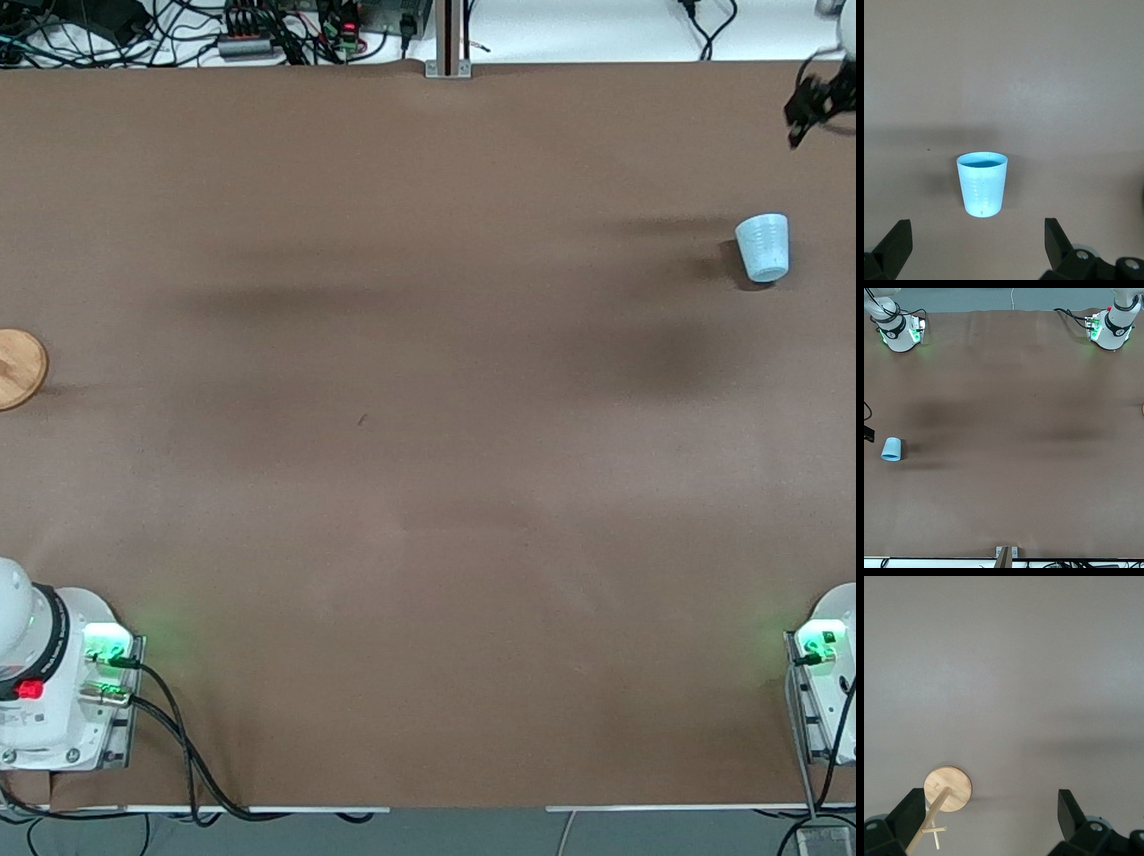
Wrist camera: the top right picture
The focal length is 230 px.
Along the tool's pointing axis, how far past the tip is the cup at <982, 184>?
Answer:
13.5 centimetres
